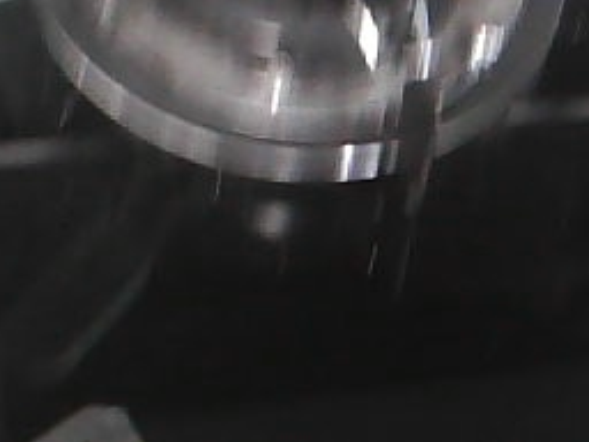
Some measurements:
Has the spot at 491,258 got more than 45 centimetres of space between it and the camera?
Answer: No
how far the spot at 562,231 from the spot at 120,10
Answer: 15.5 centimetres
Please estimate how far the spot at 502,159 lies from the spot at 491,258.
Answer: 3.7 centimetres
Estimate the distance between the camera and the spot at 562,231.
Answer: 34.7 centimetres
How much distance separates the camera from the spot at 249,109?
Answer: 35.3 centimetres
